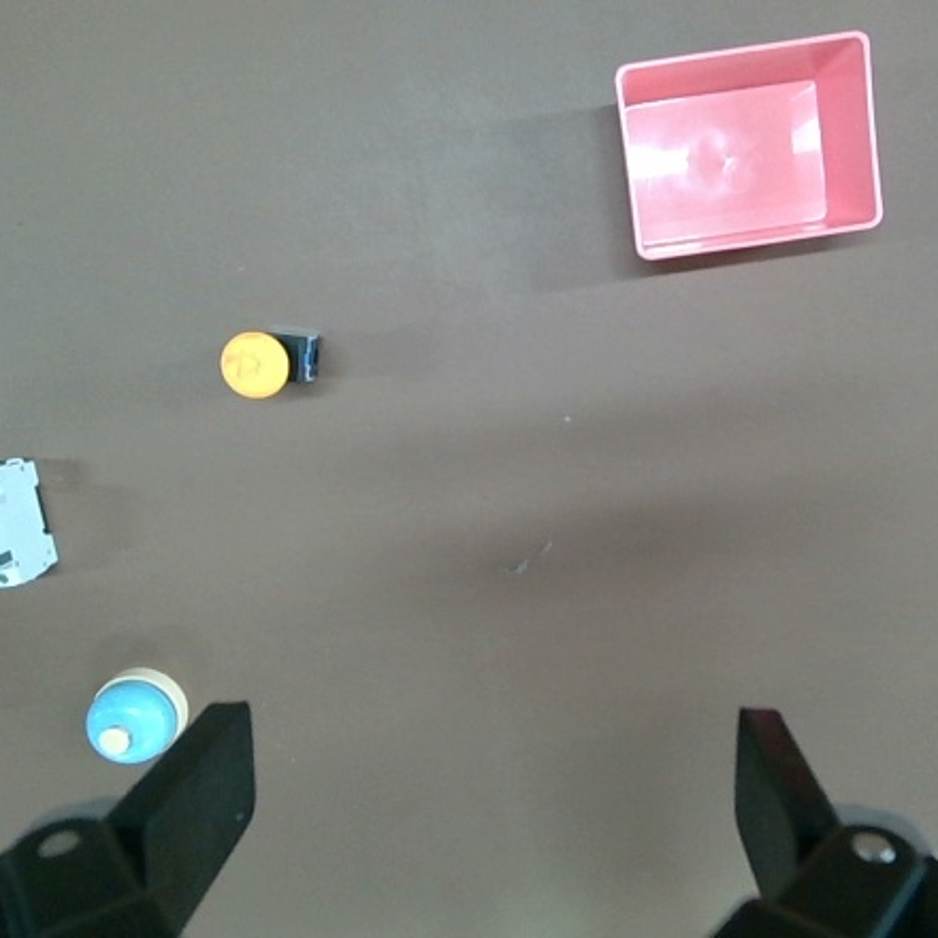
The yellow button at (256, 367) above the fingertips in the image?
Yes

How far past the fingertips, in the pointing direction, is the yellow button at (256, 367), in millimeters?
Around 323mm

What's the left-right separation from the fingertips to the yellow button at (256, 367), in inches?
Left by 6.3in

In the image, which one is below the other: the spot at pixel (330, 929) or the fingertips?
The spot at pixel (330, 929)

